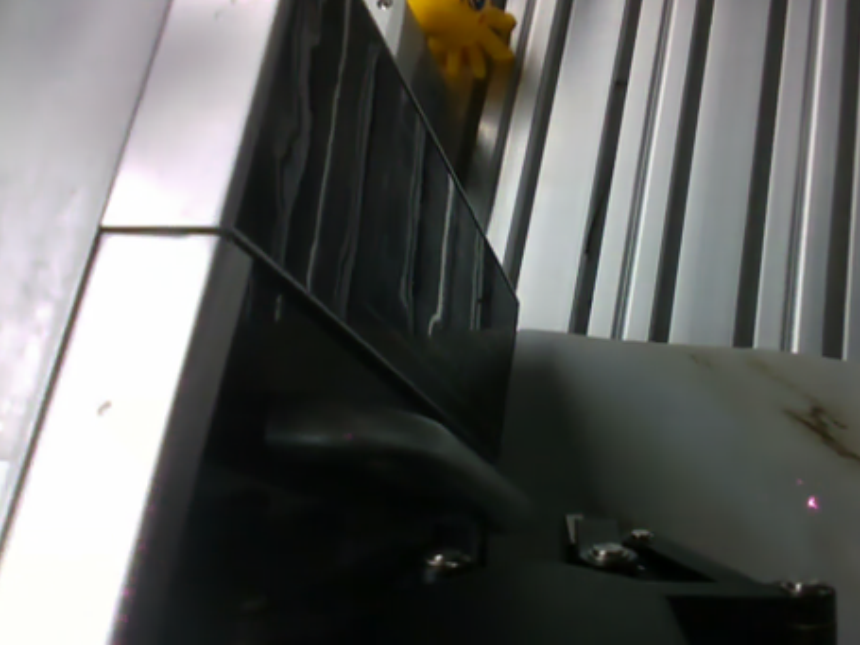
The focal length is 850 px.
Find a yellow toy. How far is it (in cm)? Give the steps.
Location: (445, 8)
Endpoints: (424, 33), (490, 0)
Size in pixels = sqrt((490 - 424)^2 + (33 - 0)^2) = 74 px
Physical size: about 4.0 cm
Depth = focal length * physical size / size in pixels = 850 * 4.0 / 74 = 45.9 cm
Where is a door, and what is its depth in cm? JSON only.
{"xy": [375, 288], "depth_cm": 22.7}
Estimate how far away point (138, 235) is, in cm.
15.8
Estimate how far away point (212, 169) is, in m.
0.161
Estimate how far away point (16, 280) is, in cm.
15.7
